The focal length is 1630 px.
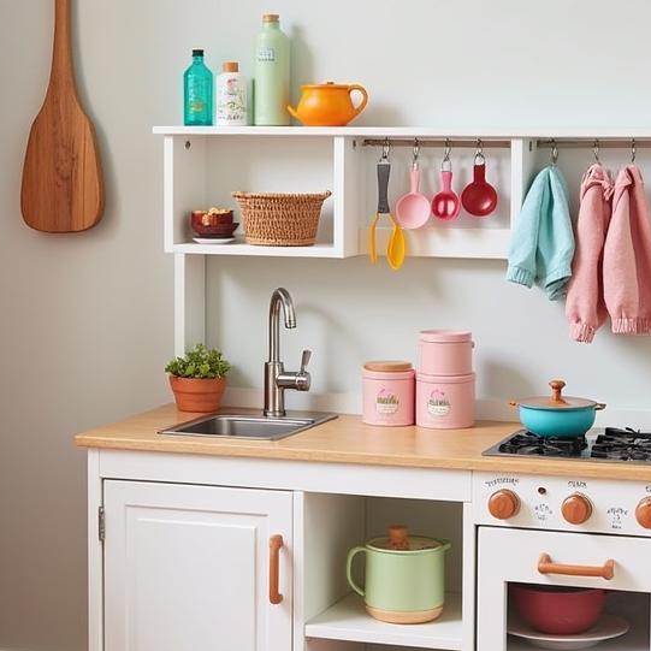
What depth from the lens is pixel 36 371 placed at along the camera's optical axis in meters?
3.59

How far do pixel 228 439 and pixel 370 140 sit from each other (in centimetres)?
72

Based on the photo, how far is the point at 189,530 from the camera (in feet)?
9.67

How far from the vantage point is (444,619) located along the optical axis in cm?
298

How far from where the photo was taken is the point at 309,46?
11.0 ft

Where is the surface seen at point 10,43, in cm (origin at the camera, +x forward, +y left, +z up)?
(357, 69, 62)

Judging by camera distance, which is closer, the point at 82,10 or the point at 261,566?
the point at 261,566

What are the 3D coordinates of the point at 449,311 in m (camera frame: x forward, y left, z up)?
(3.30, -0.25, 0.03)

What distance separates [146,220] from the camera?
3504mm

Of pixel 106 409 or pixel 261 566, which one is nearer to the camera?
pixel 261 566

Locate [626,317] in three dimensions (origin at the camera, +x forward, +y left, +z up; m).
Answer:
(3.02, -0.55, 0.01)

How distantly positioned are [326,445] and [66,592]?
0.98 m

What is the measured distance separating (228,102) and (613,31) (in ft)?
2.48

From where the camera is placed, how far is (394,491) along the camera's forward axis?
2.86 meters

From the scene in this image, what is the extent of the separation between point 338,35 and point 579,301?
2.46ft

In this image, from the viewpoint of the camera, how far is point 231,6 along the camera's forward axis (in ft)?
11.2

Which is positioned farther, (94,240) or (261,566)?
(94,240)

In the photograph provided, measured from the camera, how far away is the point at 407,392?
3141 mm

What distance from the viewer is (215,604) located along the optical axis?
294cm

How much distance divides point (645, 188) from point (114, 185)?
1126 millimetres

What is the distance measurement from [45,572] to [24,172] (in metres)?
0.89
